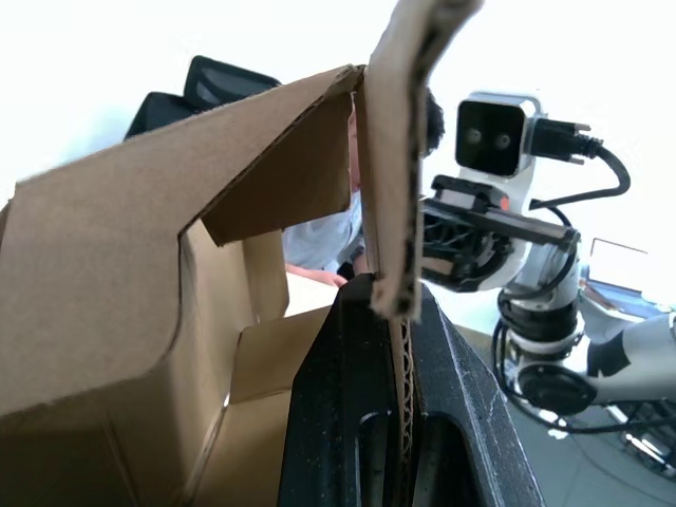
the spot at pixel x=495, y=340 depth from viewpoint:
38.3 cm
the spot at pixel x=648, y=377 depth from viewpoint:
31.4 cm
the spot at pixel x=423, y=375 depth from viewpoint:
6.3 cm
